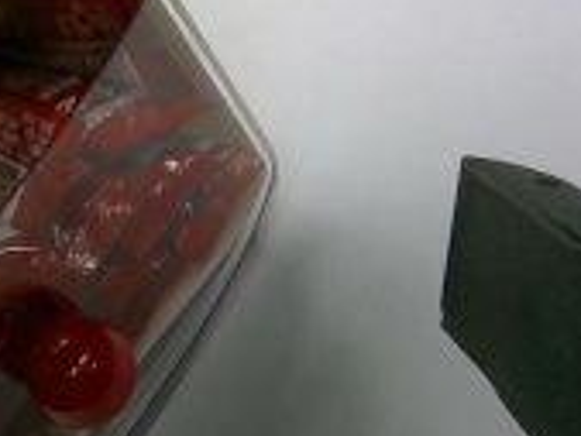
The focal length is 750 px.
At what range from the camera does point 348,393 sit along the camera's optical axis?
0.16 m

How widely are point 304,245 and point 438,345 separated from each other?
39 mm

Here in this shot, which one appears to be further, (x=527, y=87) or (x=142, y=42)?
(x=527, y=87)

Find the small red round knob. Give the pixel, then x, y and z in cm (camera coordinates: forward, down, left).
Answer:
(80, 365), at (11.2, 2.3, 3.2)

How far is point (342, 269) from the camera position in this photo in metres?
0.18

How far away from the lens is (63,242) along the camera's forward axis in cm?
12.7

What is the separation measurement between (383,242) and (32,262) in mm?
83

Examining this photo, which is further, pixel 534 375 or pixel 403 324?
pixel 403 324

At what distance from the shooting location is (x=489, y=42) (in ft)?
0.64

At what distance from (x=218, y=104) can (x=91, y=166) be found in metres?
0.03

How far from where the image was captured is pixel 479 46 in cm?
19.6

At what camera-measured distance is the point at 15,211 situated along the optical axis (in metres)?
0.12

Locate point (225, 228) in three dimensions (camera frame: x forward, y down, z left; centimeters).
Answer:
(15.7, 0.2, 1.4)

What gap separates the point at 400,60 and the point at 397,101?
0.045 feet

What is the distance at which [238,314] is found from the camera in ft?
0.59

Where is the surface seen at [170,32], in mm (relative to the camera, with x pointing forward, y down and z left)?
(132, -34, 22)

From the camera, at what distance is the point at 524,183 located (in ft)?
0.31

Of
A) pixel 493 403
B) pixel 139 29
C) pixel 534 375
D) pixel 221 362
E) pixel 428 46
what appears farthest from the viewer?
pixel 428 46
